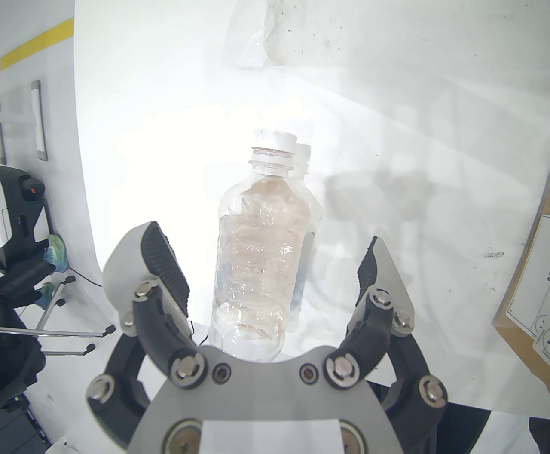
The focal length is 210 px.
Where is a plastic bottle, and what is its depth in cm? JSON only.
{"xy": [264, 219], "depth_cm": 13.7}
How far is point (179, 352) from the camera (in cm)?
6.4
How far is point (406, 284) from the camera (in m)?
0.164
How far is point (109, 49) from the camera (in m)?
0.193
